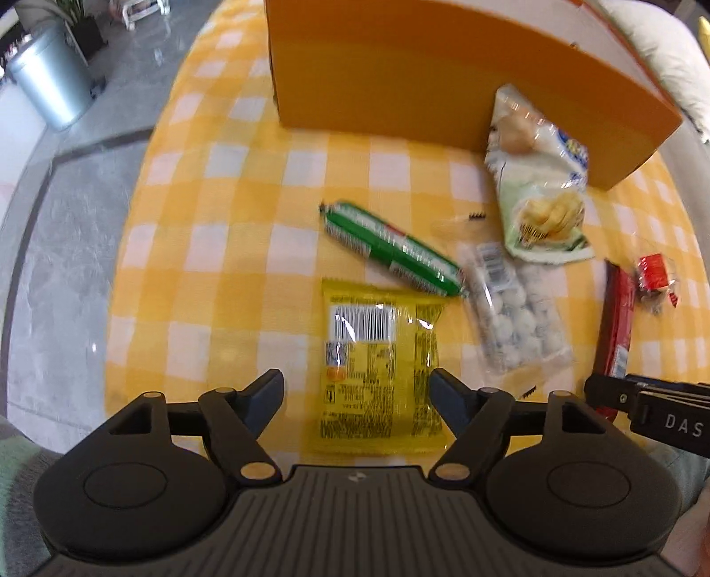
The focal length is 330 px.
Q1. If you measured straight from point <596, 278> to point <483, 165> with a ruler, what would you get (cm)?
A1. 11.8 cm.

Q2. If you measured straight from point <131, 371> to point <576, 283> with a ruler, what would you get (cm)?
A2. 29.3 cm.

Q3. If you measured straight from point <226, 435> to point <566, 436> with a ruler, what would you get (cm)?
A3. 8.3 cm.

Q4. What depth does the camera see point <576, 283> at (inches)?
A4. 7.6 in.

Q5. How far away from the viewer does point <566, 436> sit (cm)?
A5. 6.3 cm.

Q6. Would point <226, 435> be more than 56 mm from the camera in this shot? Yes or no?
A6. Yes.

